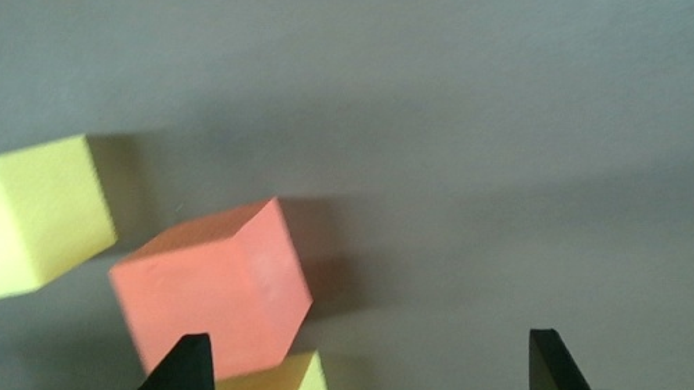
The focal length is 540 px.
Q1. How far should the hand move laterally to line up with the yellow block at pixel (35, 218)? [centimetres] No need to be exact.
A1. 16cm to the left

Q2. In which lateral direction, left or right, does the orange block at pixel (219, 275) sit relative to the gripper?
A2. left

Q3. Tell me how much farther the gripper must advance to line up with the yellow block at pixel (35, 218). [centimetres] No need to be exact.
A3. ~8cm

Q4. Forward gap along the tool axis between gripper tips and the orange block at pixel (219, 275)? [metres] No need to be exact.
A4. ~0.06m

